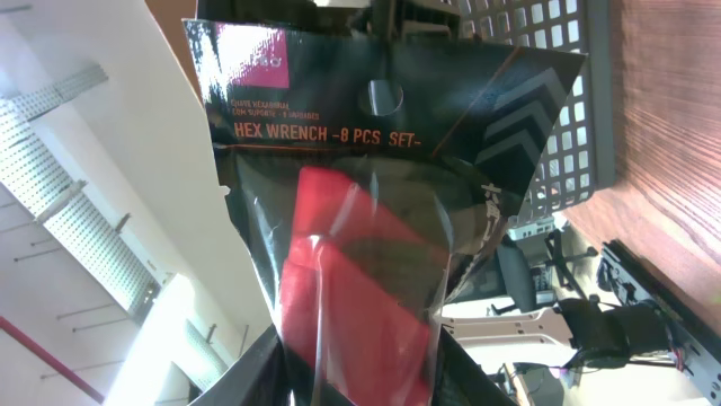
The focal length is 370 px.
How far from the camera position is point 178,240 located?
281.6 centimetres

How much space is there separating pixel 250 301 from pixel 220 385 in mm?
3301

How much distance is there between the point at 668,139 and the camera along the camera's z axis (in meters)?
0.434

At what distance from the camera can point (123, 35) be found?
216.1cm

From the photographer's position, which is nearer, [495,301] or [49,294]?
[49,294]

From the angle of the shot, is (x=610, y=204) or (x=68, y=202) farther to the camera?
(x=68, y=202)

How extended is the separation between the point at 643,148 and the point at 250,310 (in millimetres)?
3162

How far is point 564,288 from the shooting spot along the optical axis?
2634 millimetres

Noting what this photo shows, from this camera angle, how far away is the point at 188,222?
2.753 m

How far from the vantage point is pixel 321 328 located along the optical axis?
0.241 ft

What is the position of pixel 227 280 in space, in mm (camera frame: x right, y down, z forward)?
(-1072, 643, 3013)

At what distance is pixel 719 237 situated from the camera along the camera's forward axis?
0.400 meters

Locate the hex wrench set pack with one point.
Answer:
[361, 227]

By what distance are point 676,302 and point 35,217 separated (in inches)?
85.41

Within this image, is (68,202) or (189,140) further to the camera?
(189,140)

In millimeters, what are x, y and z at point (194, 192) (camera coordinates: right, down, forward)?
(-1180, -73, 2647)

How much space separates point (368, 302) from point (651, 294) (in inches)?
23.63

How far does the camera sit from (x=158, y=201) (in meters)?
2.659
